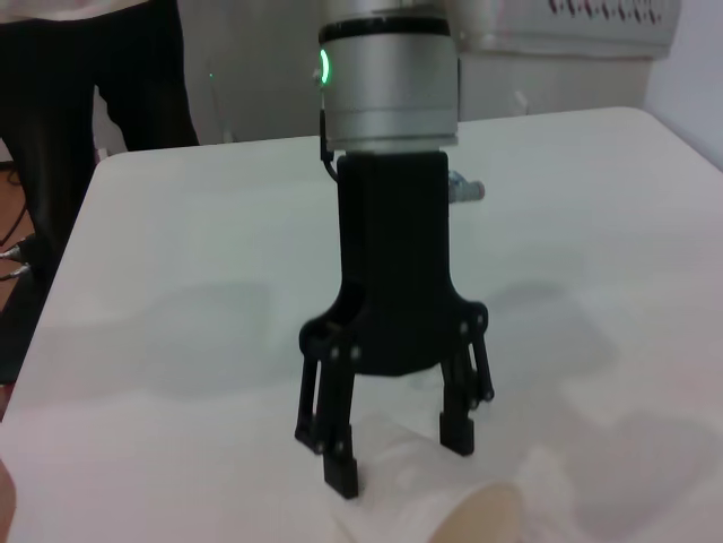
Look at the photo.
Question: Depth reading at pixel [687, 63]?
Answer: 0.70 m

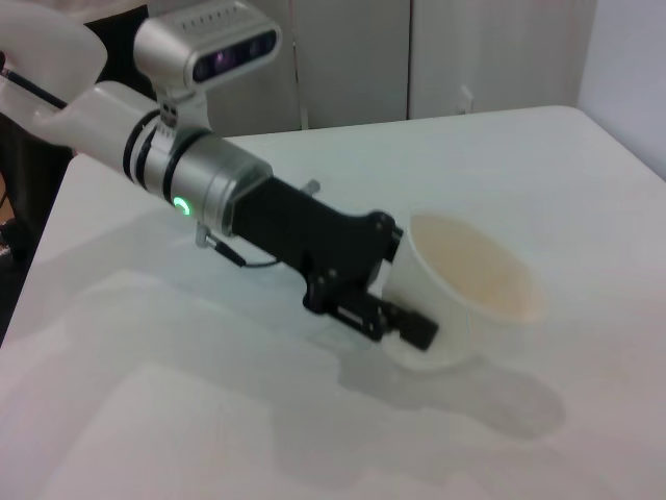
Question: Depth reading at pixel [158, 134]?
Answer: 0.38 m

